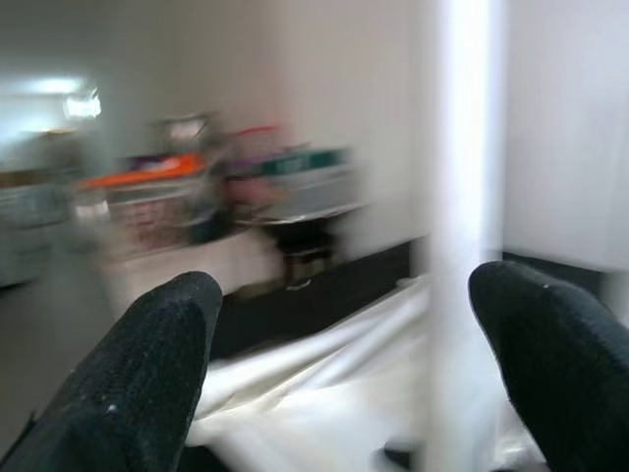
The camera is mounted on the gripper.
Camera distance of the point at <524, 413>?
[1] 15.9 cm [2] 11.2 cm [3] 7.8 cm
[3] 7.8 cm
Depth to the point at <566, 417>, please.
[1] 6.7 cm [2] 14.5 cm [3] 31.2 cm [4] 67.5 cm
[1] 6.7 cm
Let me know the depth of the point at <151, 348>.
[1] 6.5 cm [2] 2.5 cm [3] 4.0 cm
[1] 6.5 cm
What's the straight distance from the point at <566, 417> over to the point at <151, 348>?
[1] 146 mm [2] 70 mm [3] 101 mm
[2] 70 mm
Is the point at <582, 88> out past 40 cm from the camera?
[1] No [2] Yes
[2] Yes
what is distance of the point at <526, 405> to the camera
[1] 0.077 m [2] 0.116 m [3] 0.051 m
[1] 0.077 m
